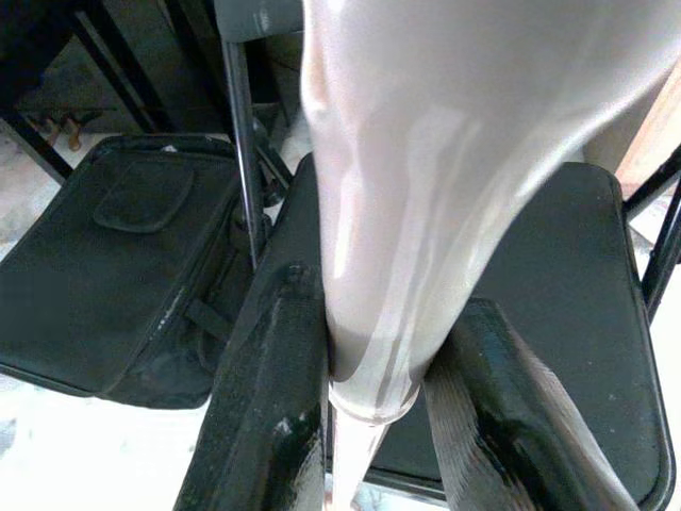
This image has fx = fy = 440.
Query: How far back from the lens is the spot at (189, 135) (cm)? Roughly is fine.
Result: Looks like 92 cm.
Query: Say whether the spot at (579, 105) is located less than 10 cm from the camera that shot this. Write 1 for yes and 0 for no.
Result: 1
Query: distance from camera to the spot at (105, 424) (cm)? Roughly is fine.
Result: Somewhere near 85 cm.
